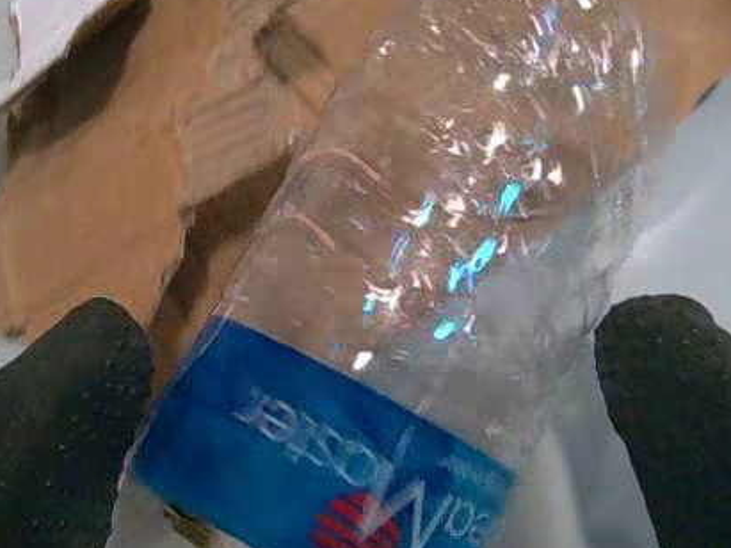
Check whether the camera can see a bottle. (Y/N) Answer: Y.
Estimate how far from the lens the point at (x=434, y=411) is. Use inches. No need to be exact. Answer: 4
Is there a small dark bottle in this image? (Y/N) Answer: N.
